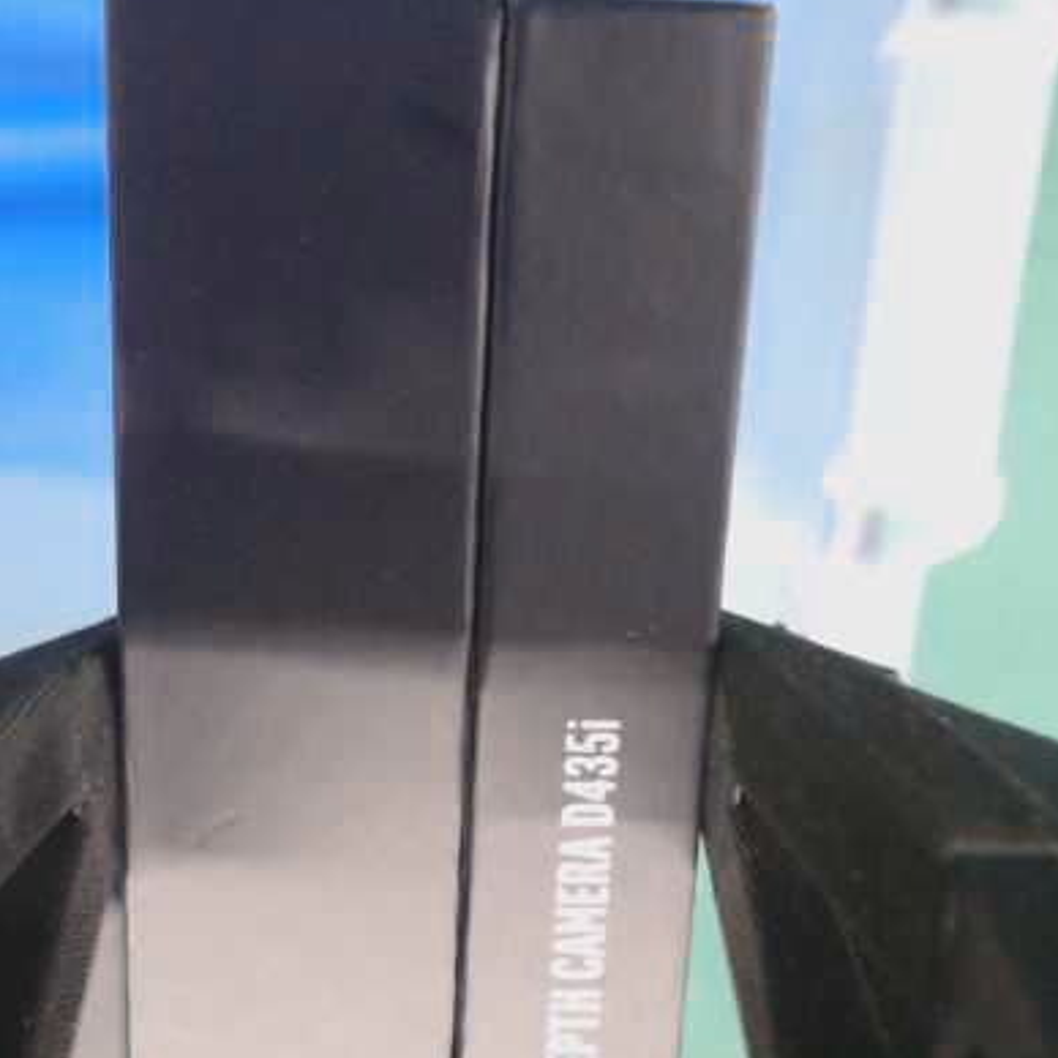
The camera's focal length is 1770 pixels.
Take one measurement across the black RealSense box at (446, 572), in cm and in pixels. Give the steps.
Actual size ≈ 4.7 cm
Endpoints: (121, 572), (718, 572)
Size in pixels = 718 − 121 = 597 px
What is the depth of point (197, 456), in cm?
13.1
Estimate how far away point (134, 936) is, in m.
0.145
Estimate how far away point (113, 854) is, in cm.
14.5
